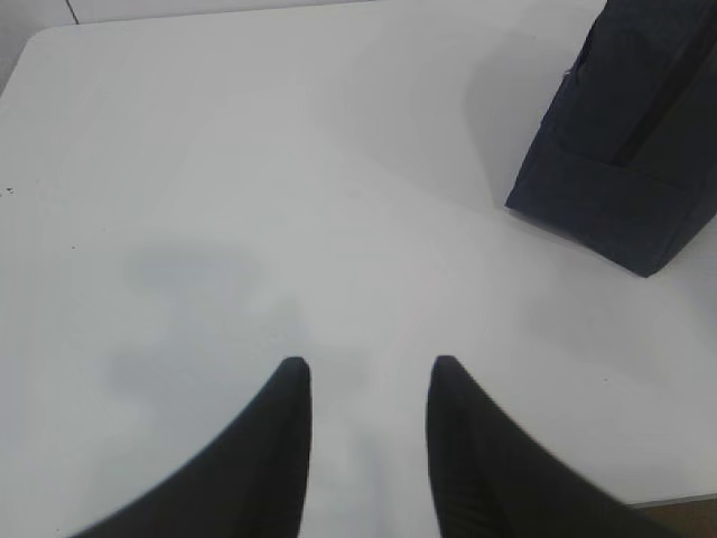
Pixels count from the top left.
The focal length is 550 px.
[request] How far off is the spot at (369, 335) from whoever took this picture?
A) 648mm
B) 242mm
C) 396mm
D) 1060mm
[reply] C
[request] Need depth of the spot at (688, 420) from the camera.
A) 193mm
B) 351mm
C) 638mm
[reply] B
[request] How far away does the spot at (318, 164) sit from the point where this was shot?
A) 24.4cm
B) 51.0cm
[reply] B
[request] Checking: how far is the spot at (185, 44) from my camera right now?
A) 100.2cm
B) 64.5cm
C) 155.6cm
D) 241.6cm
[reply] B
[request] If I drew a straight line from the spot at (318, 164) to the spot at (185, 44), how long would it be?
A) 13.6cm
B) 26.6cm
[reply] B
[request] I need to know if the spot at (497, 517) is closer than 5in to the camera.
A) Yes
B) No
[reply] A
